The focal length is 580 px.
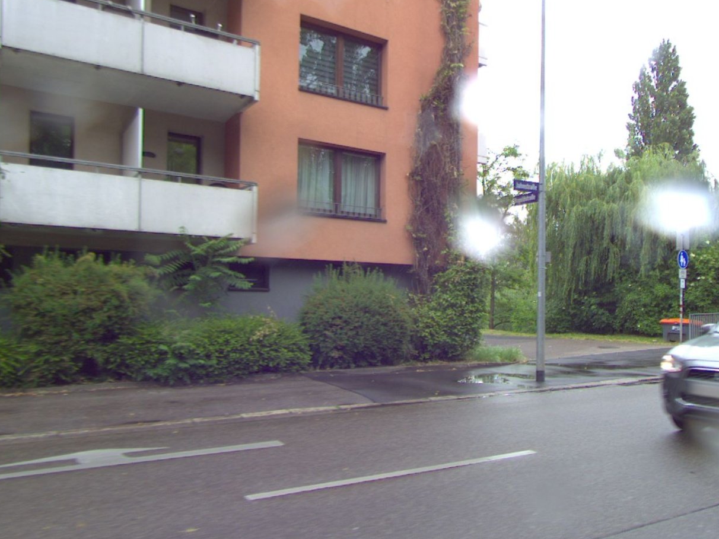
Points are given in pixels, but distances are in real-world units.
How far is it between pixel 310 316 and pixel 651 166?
19.1 metres

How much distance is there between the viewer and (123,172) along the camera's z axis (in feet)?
40.4

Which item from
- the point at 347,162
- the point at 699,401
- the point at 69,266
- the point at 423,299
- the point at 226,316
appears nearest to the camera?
the point at 699,401

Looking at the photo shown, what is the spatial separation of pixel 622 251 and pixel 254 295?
17297mm

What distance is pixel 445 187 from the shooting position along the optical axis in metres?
15.3

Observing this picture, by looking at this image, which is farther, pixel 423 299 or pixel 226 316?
pixel 423 299

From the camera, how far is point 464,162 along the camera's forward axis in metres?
16.0

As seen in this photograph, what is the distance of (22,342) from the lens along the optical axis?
9.38 metres

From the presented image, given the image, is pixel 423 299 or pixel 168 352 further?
pixel 423 299

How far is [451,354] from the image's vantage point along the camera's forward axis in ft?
44.0

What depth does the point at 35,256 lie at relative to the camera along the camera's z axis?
9.34 metres

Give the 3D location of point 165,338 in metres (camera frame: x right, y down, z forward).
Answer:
(-3.31, 1.14, 10.16)

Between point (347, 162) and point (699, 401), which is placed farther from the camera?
point (347, 162)

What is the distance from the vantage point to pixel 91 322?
374 inches

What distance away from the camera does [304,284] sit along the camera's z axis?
12.4 metres

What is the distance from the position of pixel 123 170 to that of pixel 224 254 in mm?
2863

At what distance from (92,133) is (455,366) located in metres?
9.00

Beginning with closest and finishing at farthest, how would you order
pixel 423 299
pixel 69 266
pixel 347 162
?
1. pixel 69 266
2. pixel 423 299
3. pixel 347 162

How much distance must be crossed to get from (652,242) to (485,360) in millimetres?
13221

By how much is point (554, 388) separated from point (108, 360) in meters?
7.56

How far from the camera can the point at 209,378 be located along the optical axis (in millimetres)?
10472

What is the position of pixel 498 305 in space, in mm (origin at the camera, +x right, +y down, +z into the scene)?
(8367, 2067, 34582)

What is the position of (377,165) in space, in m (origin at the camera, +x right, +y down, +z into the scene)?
(0.46, -2.51, 14.83)
